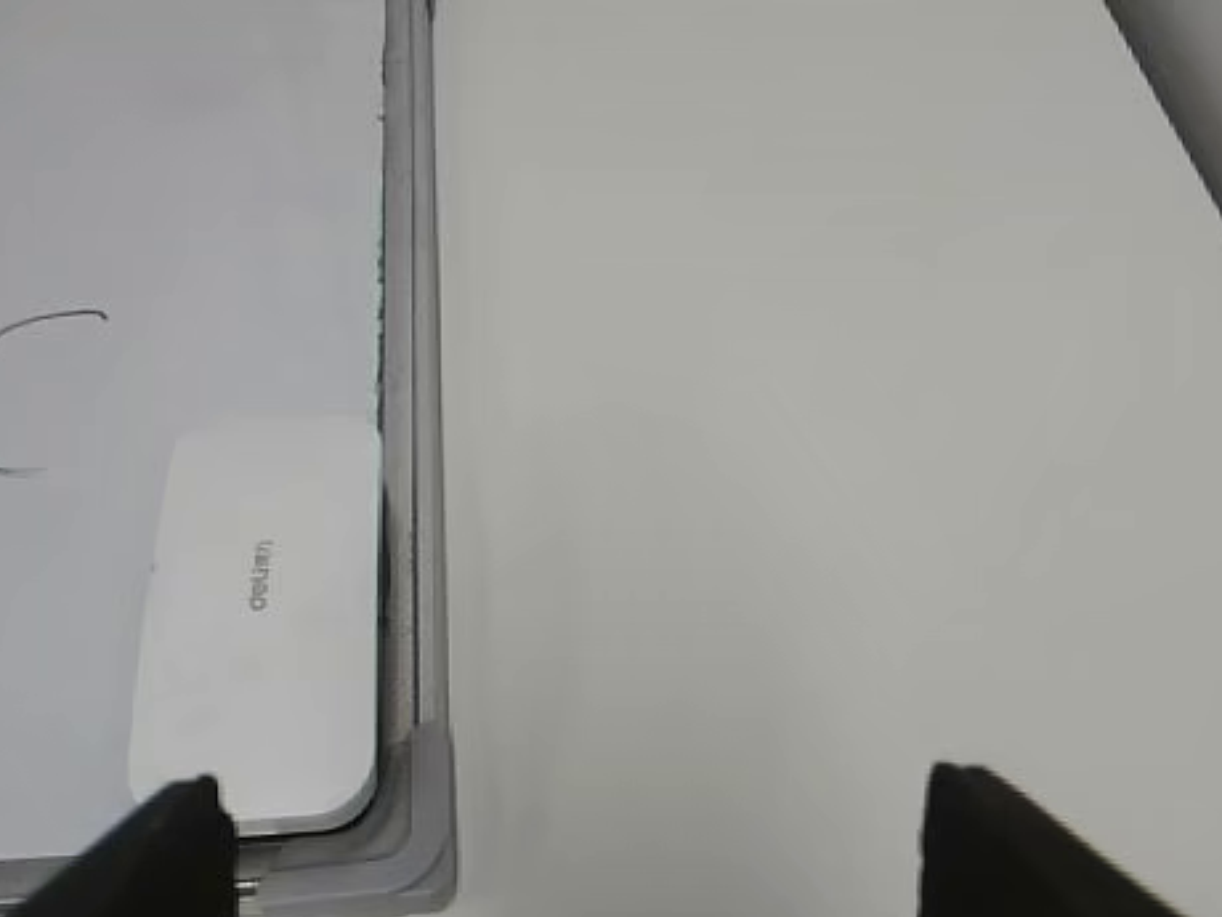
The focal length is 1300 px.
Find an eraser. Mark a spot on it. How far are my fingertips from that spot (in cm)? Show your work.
Where the fingertips would meet: pixel (572, 863), depth ≈ 12.1 cm
Eraser: pixel (261, 620), depth ≈ 33.6 cm
Forward = object depth - fingertip depth = 33.6 - 12.1 = 21.5 cm
Right of the fingertips ≈ -8.2 cm
Down from the fingertips ≈ -1.7 cm
Straight-line distance = sqrt(forward^2 + right^2 + down^2) = sqrt(21.5^2 + (-8.2)^2 + (-1.7)^2) = 23.1 cm
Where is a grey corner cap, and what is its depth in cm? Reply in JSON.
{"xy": [394, 838], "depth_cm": 32.9}
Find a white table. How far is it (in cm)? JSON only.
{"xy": [792, 477], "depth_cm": 41.1}
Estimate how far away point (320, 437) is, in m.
0.380
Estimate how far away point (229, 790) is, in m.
0.313
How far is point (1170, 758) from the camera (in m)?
0.355
